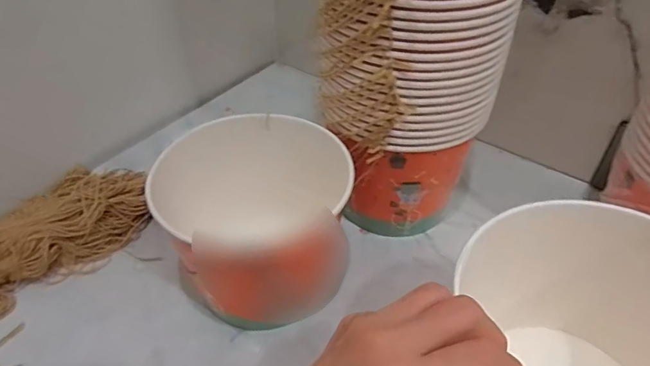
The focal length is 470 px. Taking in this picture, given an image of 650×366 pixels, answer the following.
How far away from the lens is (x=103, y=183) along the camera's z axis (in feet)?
1.660

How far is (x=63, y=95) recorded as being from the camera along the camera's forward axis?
18.75 inches

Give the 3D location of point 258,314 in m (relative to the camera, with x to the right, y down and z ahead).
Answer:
(-0.061, 0.121, 0.436)

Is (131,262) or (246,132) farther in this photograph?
(131,262)

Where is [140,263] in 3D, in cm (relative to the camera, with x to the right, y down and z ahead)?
(-19.0, 8.3, 48.9)

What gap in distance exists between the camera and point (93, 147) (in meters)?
0.588

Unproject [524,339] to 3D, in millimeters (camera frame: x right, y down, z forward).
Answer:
(163, 128, 387)

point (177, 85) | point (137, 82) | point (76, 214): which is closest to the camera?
point (76, 214)

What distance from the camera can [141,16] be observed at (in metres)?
0.531

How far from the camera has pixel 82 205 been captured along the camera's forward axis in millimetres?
486

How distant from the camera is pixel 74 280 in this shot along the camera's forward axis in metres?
0.482

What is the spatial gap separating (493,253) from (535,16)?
27.3cm

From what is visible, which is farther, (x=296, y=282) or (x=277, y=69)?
(x=277, y=69)

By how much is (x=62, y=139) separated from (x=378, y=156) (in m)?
0.357

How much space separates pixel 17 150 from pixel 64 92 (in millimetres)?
79

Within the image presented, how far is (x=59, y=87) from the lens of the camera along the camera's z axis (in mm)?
464

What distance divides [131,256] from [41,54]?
21.2 centimetres

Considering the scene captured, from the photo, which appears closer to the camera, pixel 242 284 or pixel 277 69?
pixel 242 284

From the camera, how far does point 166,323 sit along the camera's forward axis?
43.6 centimetres

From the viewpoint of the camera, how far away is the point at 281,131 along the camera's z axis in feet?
1.466

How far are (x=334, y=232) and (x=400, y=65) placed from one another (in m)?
0.176

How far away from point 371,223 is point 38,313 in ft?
1.120

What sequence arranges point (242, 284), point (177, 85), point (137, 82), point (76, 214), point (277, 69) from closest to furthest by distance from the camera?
point (242, 284) → point (76, 214) → point (137, 82) → point (177, 85) → point (277, 69)
